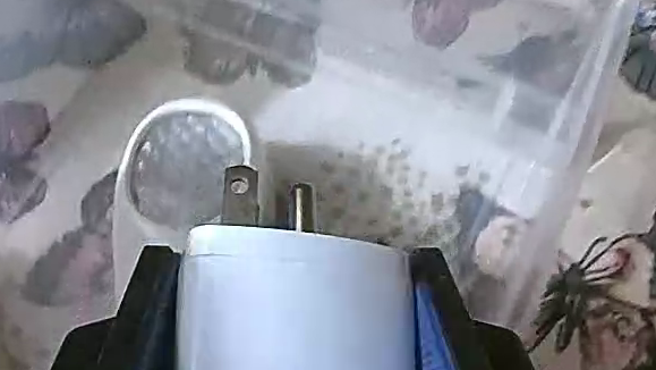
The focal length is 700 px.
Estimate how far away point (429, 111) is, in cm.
22.4
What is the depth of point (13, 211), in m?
0.207
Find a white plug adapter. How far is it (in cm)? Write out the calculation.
Location: (295, 325)
Opposite edges: (176, 305), (414, 305)
Size in the image = 414 - 176 = 238 px
Physical size: about 3.6 cm
Depth = focal length * physical size / size in the image = 700 * 3.6 / 238 = 10.6 cm
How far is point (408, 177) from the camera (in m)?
0.210
